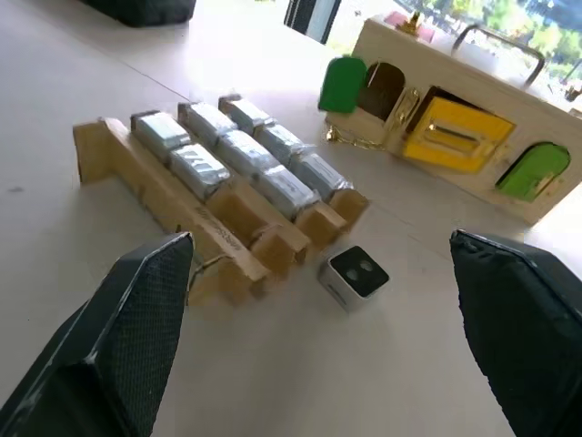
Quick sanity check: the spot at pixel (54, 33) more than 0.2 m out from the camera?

yep

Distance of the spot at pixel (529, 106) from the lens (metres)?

Maybe 0.359 m.

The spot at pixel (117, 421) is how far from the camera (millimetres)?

That's 61 mm.

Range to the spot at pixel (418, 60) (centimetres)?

Depth: 36.8 cm.

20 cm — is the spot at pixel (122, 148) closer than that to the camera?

nope

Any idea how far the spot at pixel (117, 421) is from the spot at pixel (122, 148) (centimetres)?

Approximately 24.9 cm.

